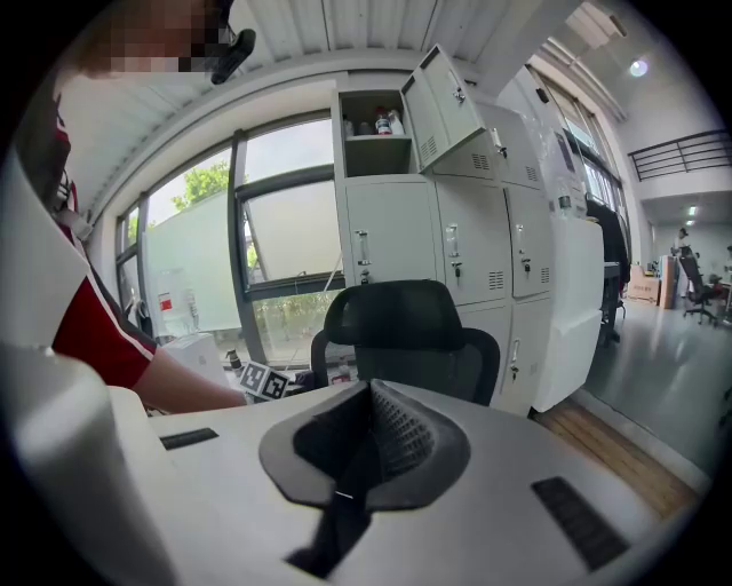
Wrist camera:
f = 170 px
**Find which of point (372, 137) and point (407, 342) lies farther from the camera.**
Point (372, 137).

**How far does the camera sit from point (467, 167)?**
~481 mm.

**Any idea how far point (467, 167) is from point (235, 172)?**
~1659 mm.

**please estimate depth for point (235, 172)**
~1043 mm.

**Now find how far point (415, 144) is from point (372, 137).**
~169 mm.

